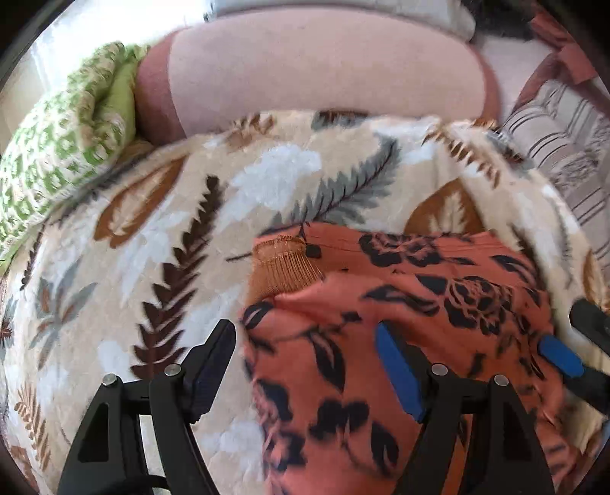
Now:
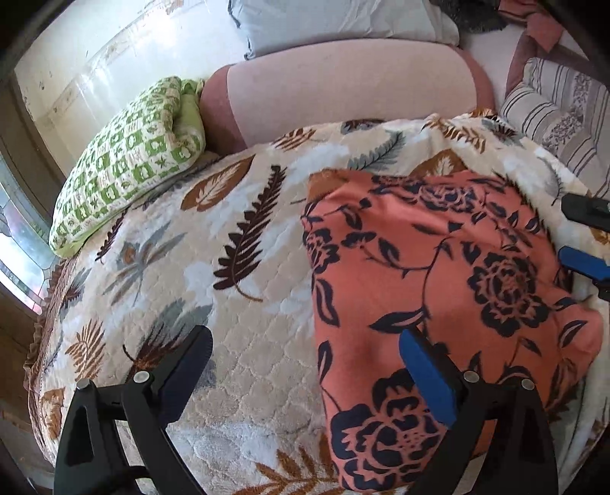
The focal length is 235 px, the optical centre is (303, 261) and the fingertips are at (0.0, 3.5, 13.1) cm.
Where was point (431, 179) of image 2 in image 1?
[444, 245]
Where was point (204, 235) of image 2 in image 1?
[115, 294]
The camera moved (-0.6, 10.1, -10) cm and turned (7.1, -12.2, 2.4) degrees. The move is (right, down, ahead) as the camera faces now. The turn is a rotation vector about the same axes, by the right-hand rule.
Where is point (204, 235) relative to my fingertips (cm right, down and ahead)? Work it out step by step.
In image 1: (115, 294)
Lens distortion: too large to triangulate
Depth ≈ 30.5 cm
Right of the camera ≈ -13.9 cm
Down from the camera ≈ -3.7 cm
Offset = (right, down, depth) - fingertips = (-13.9, -3.7, 30.5) - (0.0, 3.5, 13.1) = (-13.9, -7.2, 17.4) cm
Would the fingertips close on that exact spot? no
